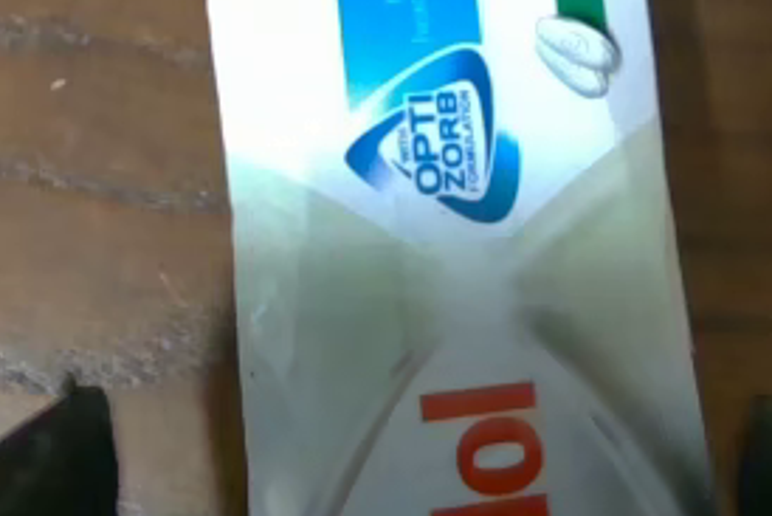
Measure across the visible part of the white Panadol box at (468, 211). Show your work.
Real span ≈ 4.6 cm
Edges: (236, 230), (665, 195)
Apparent span = sqrt((665 - 236)^2 + (230 - 195)^2) = 430 px
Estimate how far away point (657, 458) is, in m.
0.092
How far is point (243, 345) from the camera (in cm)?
9.2
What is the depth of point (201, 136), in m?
0.121
